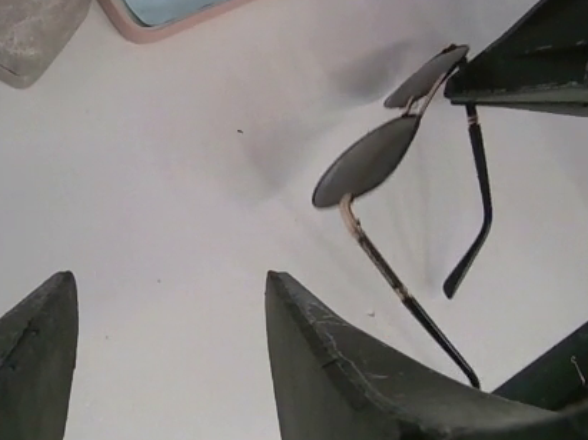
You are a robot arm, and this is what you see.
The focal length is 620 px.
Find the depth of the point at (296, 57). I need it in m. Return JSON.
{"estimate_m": 0.372}

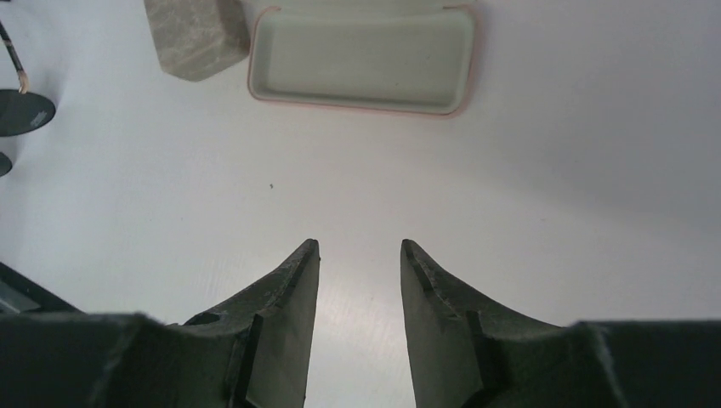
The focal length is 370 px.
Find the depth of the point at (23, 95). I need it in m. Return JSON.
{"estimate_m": 0.338}

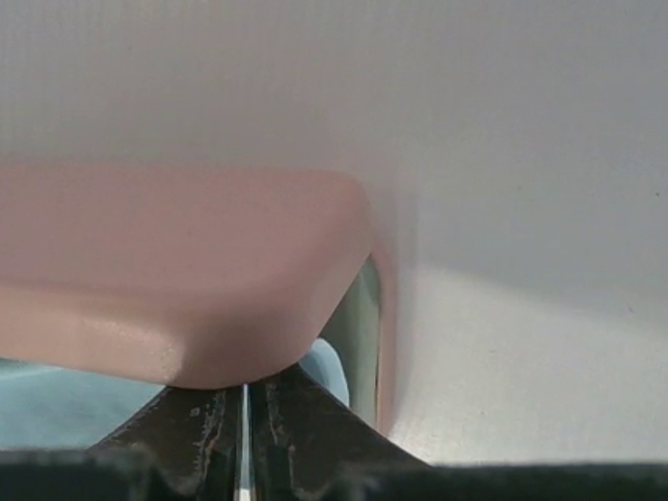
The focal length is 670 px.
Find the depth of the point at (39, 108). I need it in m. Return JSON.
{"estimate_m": 0.188}

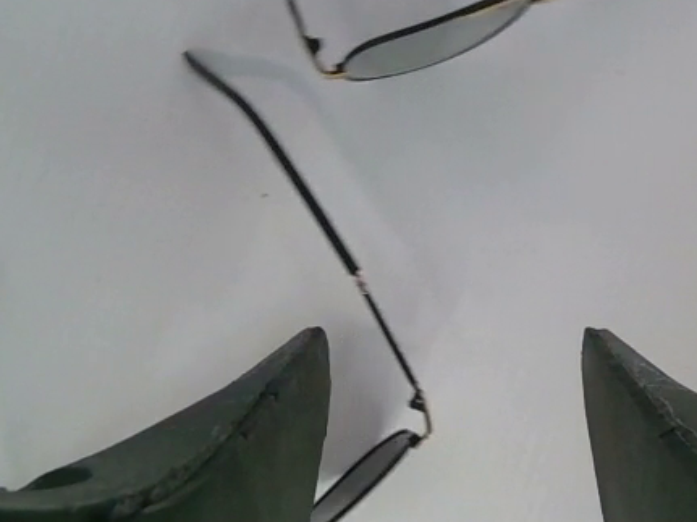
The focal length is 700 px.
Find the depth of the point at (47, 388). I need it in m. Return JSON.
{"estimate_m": 0.243}

